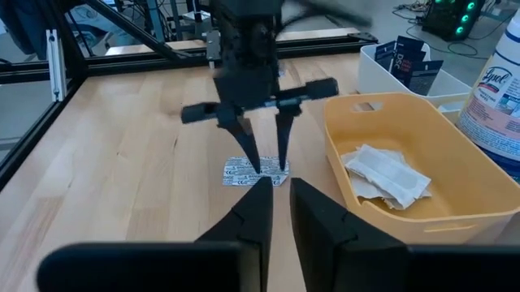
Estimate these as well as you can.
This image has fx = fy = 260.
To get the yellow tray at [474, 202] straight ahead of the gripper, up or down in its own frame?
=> down
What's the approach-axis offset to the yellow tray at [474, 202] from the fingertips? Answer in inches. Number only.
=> 5.9
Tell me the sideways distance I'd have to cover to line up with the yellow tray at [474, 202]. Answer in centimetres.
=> right 22.4
